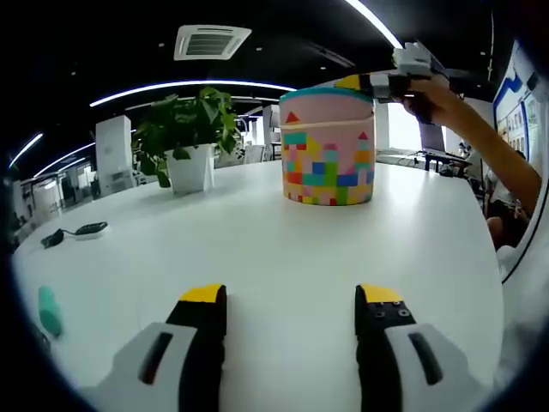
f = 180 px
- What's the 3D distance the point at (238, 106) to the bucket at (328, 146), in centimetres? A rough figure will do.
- 616 centimetres
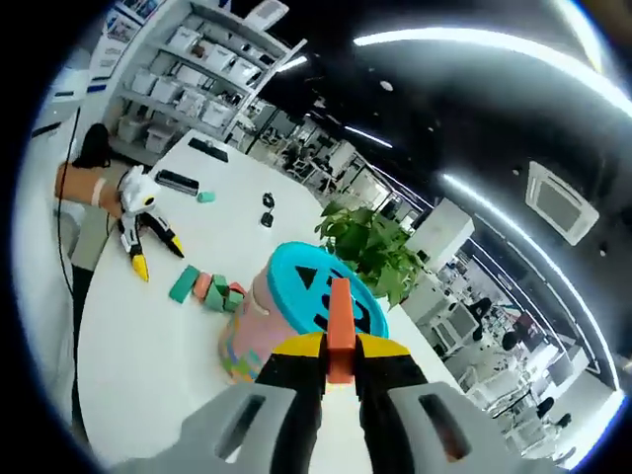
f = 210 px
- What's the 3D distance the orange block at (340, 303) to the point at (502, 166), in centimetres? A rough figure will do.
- 317 centimetres
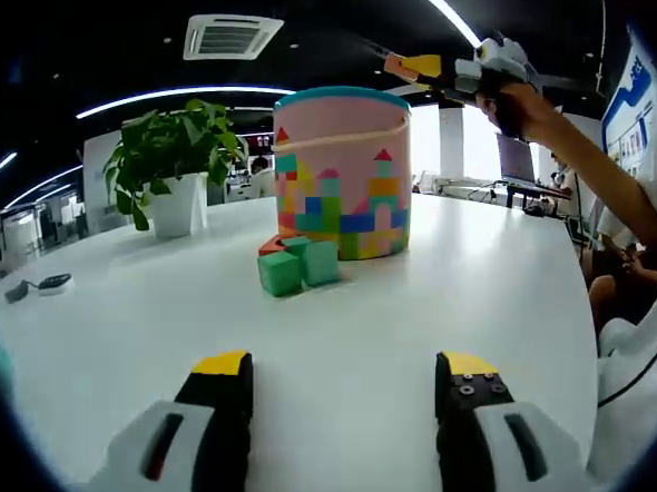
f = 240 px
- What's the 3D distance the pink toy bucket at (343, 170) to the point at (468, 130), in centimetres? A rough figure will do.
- 440 centimetres
